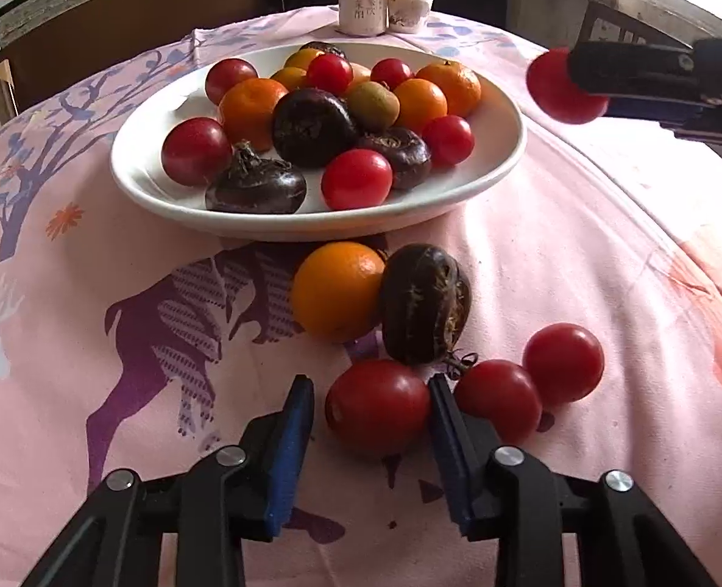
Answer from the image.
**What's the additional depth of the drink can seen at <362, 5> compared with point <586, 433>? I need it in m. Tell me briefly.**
Something like 0.261 metres.

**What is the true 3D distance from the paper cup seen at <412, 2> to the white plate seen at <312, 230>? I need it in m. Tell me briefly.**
0.446 metres or so.

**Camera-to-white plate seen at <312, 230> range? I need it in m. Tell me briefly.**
0.133 metres.

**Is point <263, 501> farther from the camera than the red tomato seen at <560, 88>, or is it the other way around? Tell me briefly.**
The red tomato seen at <560, 88> is the farther one.

